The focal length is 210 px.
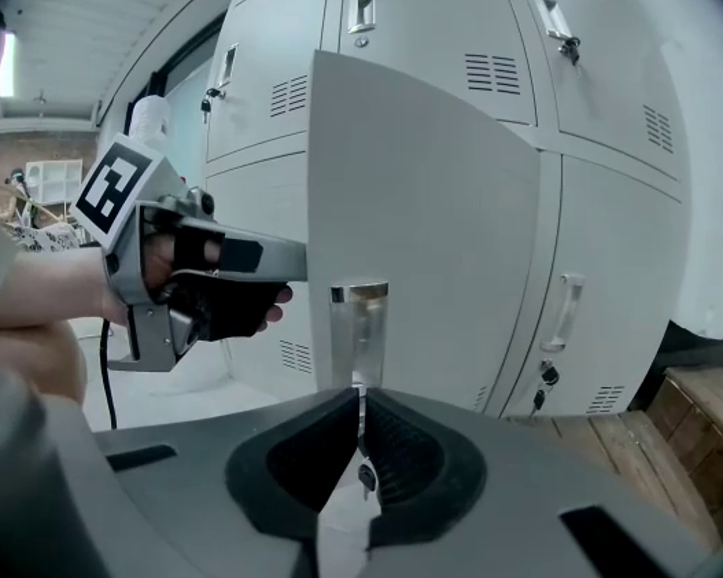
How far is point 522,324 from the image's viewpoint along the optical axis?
231 mm

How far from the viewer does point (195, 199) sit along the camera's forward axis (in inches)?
5.32

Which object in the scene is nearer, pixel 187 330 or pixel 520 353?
pixel 187 330

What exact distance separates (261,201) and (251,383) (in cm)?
40.9

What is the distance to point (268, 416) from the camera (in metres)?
0.071

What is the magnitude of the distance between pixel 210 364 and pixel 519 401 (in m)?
0.703

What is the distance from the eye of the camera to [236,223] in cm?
33.7

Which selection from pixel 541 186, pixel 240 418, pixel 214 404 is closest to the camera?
pixel 240 418

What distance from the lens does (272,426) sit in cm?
6.4

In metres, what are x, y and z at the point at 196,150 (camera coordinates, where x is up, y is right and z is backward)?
(0.301, -0.358, -0.329)

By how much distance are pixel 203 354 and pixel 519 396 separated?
73.4 cm

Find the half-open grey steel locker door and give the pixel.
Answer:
[430, 221]

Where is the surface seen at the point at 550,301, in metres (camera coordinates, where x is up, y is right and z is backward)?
(-0.016, 0.246, -0.211)

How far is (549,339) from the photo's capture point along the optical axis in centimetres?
22.1

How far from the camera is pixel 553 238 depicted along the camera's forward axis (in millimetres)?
193

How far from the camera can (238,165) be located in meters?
0.307

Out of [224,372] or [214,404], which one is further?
[224,372]

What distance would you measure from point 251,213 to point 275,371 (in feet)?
1.025
